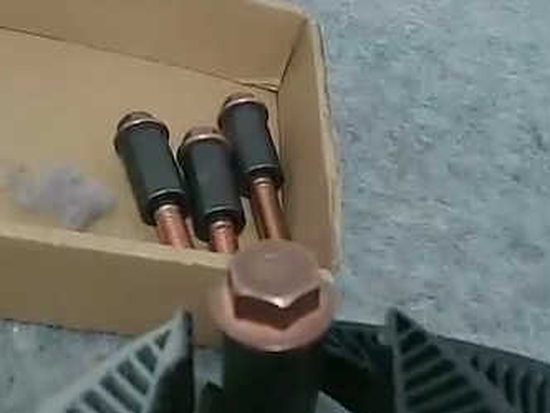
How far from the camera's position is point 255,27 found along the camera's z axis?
31.3 cm

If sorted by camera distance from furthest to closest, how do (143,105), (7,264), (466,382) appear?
(143,105) > (7,264) > (466,382)

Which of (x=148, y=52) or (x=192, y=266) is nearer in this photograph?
(x=192, y=266)

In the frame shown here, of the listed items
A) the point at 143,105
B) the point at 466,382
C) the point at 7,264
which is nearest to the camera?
the point at 466,382

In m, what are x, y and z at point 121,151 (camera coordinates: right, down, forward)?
(-0.053, -0.019, 0.260)

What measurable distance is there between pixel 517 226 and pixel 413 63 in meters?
0.111

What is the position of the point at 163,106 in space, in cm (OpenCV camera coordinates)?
(-4.4, -3.9, 29.5)

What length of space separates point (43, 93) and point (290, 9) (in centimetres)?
10.3

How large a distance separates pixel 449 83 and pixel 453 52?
2.9cm

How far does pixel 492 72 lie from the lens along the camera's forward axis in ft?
1.237

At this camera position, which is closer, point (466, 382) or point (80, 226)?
point (466, 382)

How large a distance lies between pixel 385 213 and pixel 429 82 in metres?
0.105

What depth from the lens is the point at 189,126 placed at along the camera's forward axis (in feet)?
0.951

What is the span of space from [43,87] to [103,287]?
114 millimetres

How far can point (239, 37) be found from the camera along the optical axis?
31.4cm

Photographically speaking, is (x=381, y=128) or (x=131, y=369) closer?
(x=131, y=369)

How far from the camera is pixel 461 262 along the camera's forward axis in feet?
0.882

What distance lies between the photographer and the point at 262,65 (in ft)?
1.057

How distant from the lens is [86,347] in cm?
21.2

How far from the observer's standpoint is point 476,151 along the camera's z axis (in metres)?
0.324

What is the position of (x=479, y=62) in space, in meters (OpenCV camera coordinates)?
(0.103, -0.073, 0.381)

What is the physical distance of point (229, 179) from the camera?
0.839ft

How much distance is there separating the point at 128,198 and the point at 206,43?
0.089 meters
